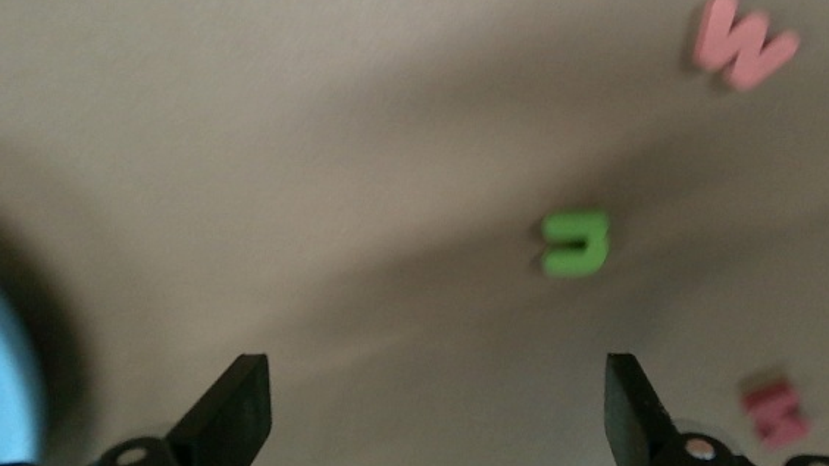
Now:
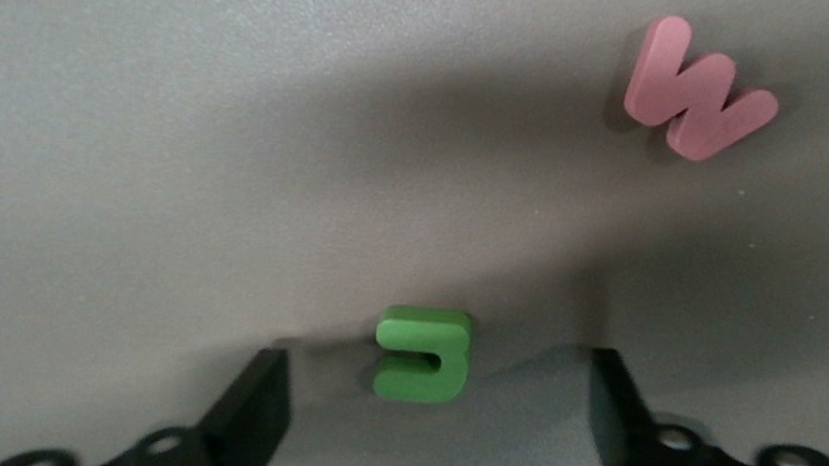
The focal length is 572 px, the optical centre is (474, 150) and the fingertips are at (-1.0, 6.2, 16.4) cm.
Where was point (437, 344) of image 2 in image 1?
[585, 233]
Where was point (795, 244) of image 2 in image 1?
[818, 137]
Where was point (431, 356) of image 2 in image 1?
[581, 242]
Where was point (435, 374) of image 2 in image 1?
[585, 254]
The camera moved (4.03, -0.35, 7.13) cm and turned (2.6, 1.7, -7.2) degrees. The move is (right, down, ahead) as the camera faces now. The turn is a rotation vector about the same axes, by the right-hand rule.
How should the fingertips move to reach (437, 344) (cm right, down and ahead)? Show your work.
In image 1: (585, 233)
Lens distortion: small
Corrected for the turn = (585, 233) rotated by (-2.6, -1.7, 7.2) degrees = (555, 271)
Shift in x = 555 − 437 = 118 px
Pixels from centre = 555 − 474 = 81 px
Depth = (focal length × move right − pixels from centre × move ahead) / shift = (572 × 4.03 − 81 × 7.13) / 118 = (2305.16 − 577.53) / 118 = 1727.63 / 118 = 14.6 cm
Right of the camera = (x − centre x) × depth / focal length = (437 − 474) × 14.6 / 572 = -0.9 cm
Down from the camera = (y − centre y) × depth / focal length = (344 − 150) × 14.6 / 572 = 5.0 cm
Offset = (right, down, depth) − fingertips = (-0.9, 5.0, 14.6) − (-1.0, 6.2, 16.4) = (0.1, -1.2, -1.8) cm
Would the fingertips close on that exact spot? maybe
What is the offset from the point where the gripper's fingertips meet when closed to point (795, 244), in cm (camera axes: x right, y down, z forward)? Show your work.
In image 1: (818, 137)
Lens distortion: small
Corrected for the turn = (818, 137) rotated by (-2.6, -1.7, 7.2) degrees = (793, 204)
Shift in y = 204 − 244 = -40 px
Pixels from centre = 204 − 150 = 54 px
Depth = (focal length × move down − pixels from centre × move ahead) / shift = (572 × (-0.35) − 54 × 7.13) / (-40) = (-200.2 − 385.02) / (-40) = -585.22 / (-40) = 14.6 cm
Right of the camera = (x − centre x) × depth / focal length = (795 − 474) × 14.6 / 572 = 8.2 cm
Down from the camera = (y − centre y) × depth / focal length = (244 − 150) × 14.6 / 572 = 2.4 cm
Offset = (right, down, depth) − fingertips = (8.2, 2.4, 14.6) − (-1.0, 6.2, 16.4) = (9.2, -3.8, -1.8) cm
Would the fingertips close on that exact spot? no
